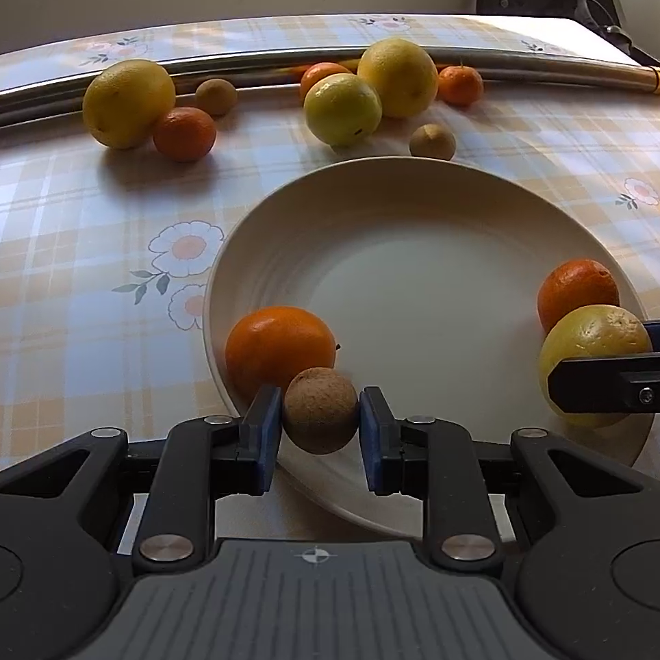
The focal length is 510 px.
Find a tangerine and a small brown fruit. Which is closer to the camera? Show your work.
Tangerine: at (271, 346), depth ≈ 17.2 cm
Small brown fruit: at (320, 398), depth ≈ 13.7 cm
Comparison: 13.7 < 17.2
Closer: small brown fruit
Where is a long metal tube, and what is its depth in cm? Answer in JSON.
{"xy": [51, 98], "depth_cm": 32.1}
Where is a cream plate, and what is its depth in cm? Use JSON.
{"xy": [423, 262], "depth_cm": 25.2}
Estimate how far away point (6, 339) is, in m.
0.208
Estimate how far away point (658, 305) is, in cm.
24.7
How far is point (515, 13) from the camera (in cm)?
119.3
